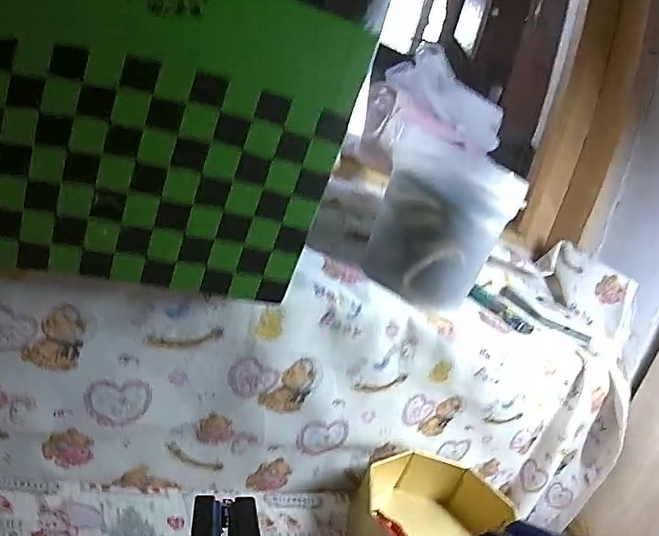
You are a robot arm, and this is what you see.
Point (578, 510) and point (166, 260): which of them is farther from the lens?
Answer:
point (578, 510)
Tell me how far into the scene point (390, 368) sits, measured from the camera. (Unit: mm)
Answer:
307
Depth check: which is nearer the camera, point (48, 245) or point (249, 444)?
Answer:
point (48, 245)
